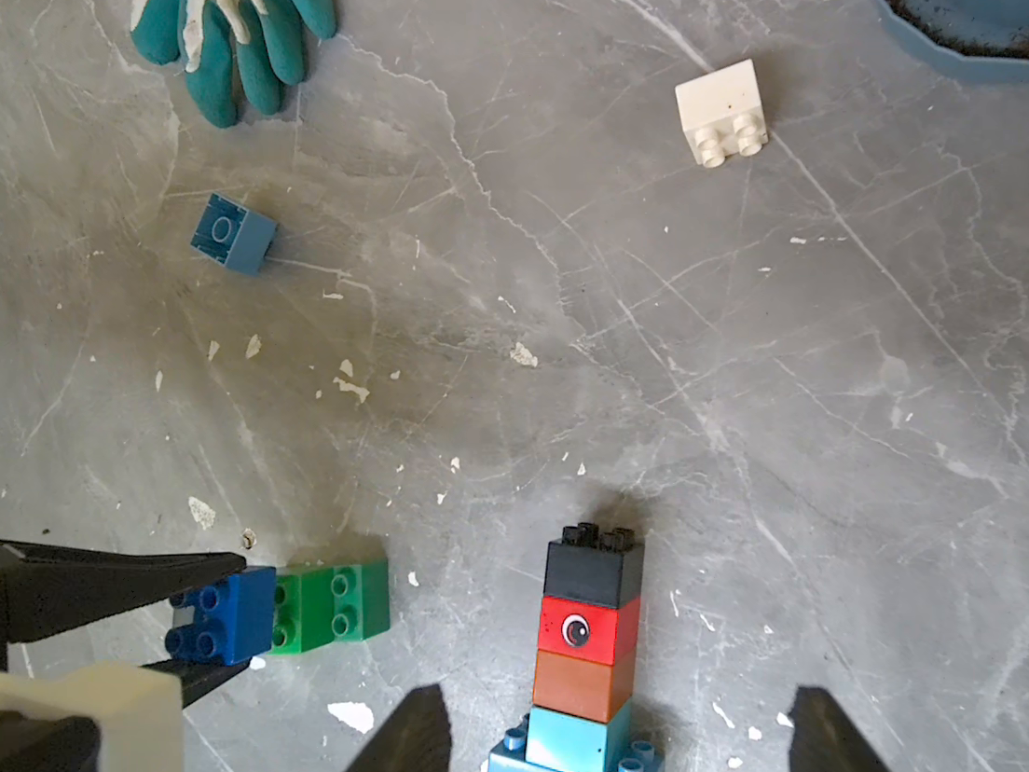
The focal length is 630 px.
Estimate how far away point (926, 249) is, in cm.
25.4
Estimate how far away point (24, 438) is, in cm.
40.6
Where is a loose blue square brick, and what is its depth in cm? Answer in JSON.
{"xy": [234, 234], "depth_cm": 34.4}
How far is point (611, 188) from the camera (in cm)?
30.0
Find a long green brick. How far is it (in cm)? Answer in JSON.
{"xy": [349, 606], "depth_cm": 28.0}
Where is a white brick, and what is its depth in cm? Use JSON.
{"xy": [720, 110], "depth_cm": 25.3}
